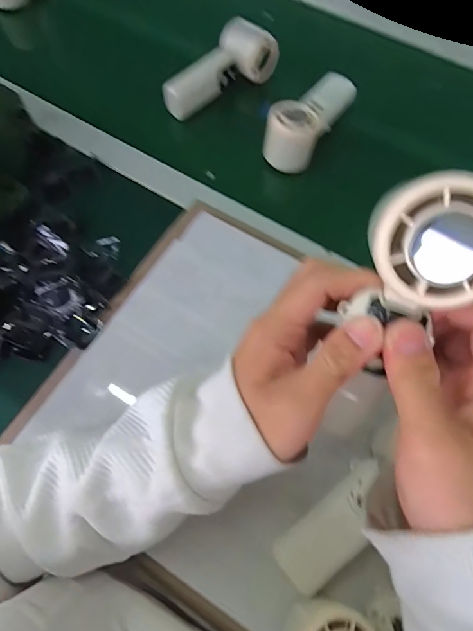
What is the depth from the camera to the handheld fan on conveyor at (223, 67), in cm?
51.3
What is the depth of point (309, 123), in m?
0.459
